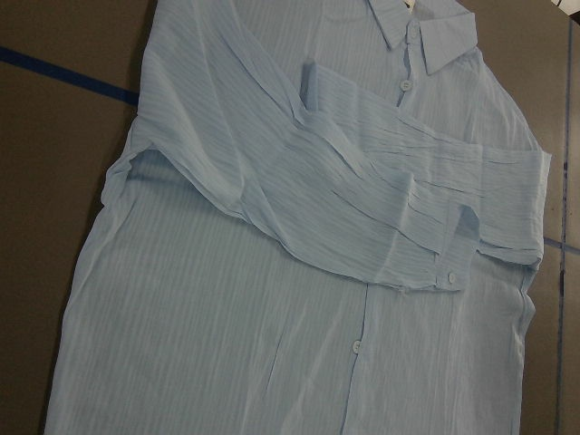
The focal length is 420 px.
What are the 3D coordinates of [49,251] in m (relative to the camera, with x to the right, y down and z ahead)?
(-0.166, 0.022, 0.290)

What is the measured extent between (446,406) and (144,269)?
1.220ft

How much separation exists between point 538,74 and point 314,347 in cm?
56.4

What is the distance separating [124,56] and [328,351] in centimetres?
31.1

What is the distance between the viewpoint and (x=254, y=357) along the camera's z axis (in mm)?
363

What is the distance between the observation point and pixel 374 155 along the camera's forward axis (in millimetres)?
455

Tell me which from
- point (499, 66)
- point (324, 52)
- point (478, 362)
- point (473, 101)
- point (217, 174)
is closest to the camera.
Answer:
point (217, 174)

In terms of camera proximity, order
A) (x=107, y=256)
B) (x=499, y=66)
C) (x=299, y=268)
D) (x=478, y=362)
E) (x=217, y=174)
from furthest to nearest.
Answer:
1. (x=499, y=66)
2. (x=478, y=362)
3. (x=299, y=268)
4. (x=217, y=174)
5. (x=107, y=256)

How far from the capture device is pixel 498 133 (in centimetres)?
58.2

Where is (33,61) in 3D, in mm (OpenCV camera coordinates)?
(-180, -111, 293)

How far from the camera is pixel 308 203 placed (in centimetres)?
40.5

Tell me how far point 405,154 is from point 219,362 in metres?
0.299

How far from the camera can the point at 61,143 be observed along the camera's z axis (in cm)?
29.9

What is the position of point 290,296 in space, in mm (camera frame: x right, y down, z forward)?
(0, 70, 387)

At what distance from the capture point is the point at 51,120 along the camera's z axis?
297mm

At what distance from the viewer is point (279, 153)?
0.393m

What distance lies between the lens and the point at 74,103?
306mm

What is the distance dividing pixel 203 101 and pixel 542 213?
0.508m

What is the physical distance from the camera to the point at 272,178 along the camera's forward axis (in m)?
0.386

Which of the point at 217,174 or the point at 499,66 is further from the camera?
the point at 499,66

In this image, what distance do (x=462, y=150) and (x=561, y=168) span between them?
9.93 inches

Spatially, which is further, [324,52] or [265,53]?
[324,52]

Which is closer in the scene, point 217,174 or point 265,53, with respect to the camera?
point 217,174
